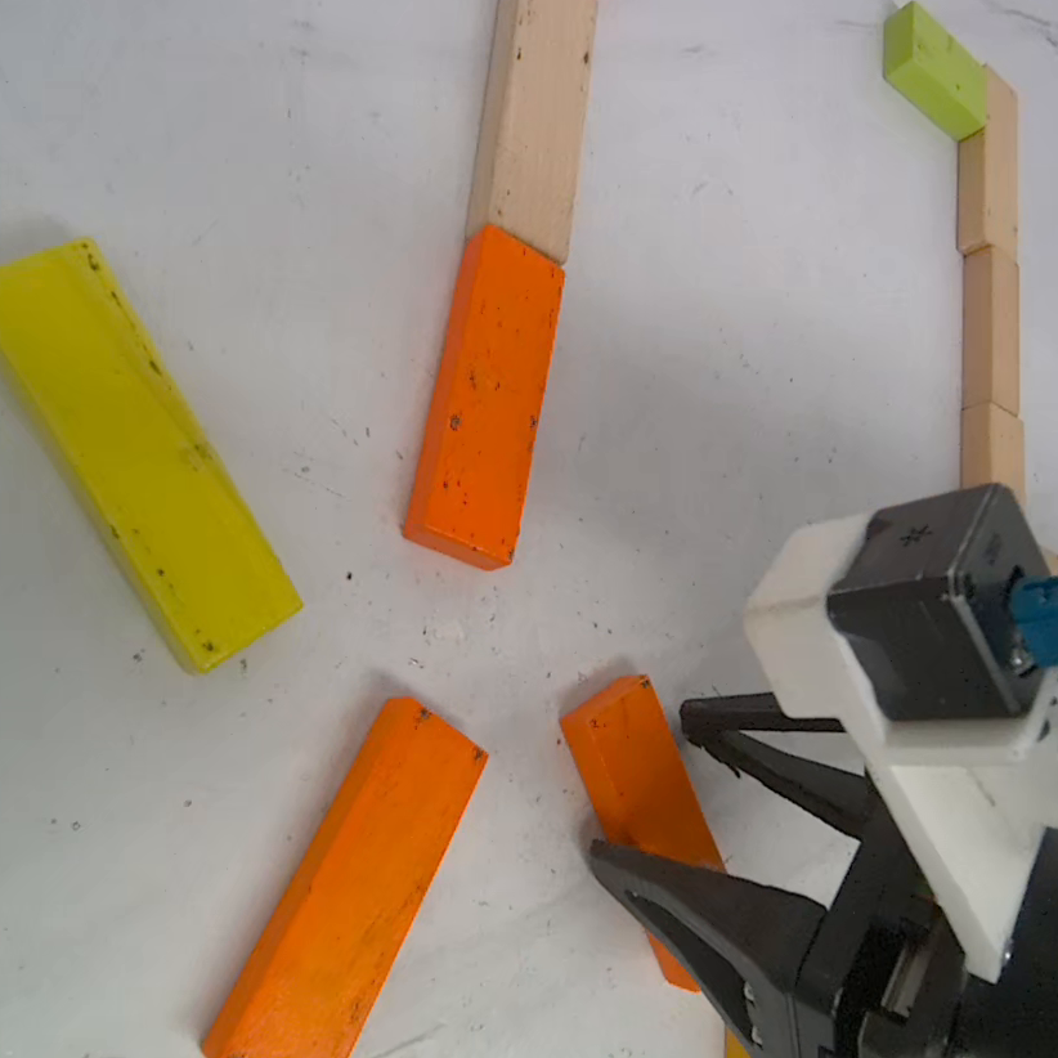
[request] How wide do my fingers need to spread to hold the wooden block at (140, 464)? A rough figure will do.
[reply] 3 cm.
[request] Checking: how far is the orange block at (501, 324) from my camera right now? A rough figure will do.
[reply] 25 cm.
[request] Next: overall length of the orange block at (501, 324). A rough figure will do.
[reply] 9 cm.
